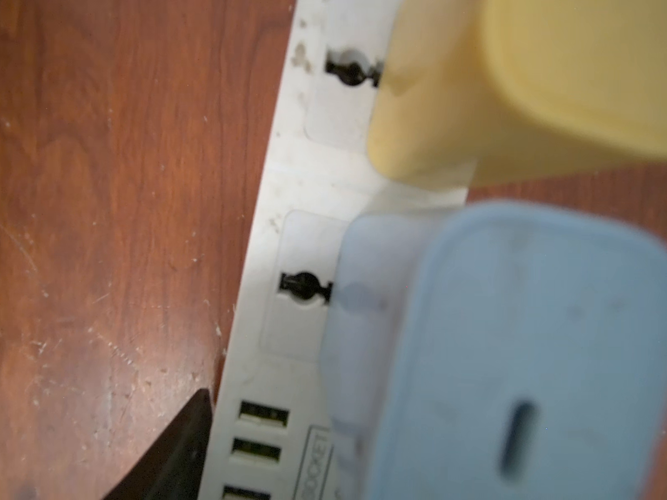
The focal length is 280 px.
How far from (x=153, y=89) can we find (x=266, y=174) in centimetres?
5.5

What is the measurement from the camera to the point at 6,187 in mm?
83

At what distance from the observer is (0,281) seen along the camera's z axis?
85 millimetres

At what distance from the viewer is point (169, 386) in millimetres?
96

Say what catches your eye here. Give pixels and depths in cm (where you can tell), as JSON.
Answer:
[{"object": "light blue plug", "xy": [521, 346]}, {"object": "white power strip", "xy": [304, 194], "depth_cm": 7.2}, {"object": "pale yellow plug", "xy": [521, 86]}]

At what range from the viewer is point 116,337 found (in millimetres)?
92

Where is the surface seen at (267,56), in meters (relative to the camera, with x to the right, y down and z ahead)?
(-0.022, -0.060, 0.091)

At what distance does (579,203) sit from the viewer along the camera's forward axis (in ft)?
0.357

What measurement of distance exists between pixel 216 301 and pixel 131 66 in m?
0.078

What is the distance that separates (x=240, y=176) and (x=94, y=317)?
0.070 metres

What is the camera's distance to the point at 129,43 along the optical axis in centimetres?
8.5

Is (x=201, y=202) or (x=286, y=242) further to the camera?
(x=201, y=202)

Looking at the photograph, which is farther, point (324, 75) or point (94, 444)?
point (94, 444)

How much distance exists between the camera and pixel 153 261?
0.301ft

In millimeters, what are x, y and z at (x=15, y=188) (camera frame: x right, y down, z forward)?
(-108, -19, 83)

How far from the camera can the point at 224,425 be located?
70mm

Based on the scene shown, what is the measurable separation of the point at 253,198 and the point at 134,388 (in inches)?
3.04
